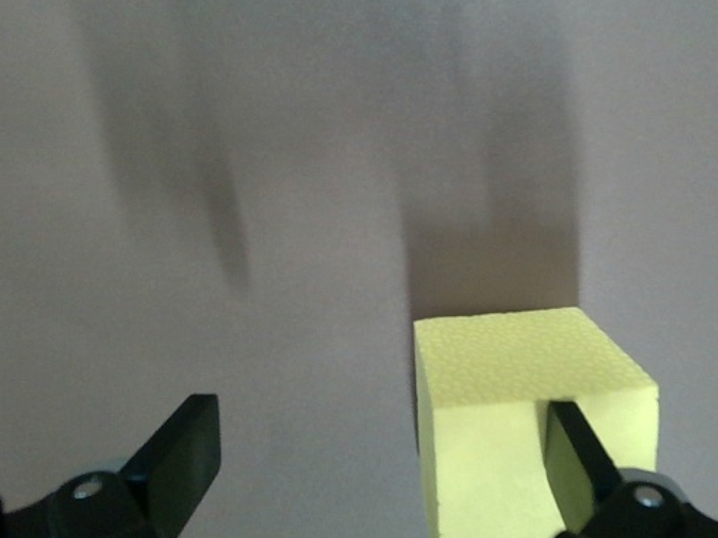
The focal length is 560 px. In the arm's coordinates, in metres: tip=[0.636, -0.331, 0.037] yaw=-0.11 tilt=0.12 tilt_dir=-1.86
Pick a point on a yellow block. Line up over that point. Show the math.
Yellow block: at (492, 370)
Going straight down, the gripper lands at: (395, 361)
Error right in the picture ≈ 0.031 m
Error up in the picture ≈ 0.017 m
Picture right, in the arm's axes = (cos(yaw), sin(yaw)) = (cos(-0.11), sin(-0.11)) = (0.994, -0.110)
Picture up, in the arm's axes = (-sin(yaw), cos(yaw)) = (0.110, 0.994)
Move = error right × picture right + error up × picture up = 0.031 × (0.994, -0.110) + 0.017 × (0.110, 0.994) = (0.033, 0.013) m
Target = tip + move = (0.636, -0.331) + (0.033, 0.013) = (0.669, -0.318) m
Distance to move = √(0.033² + 0.013²) = 0.035 m
Lined up before the move (within 0.02 m)? 0.035 ≥ 0.02, so no
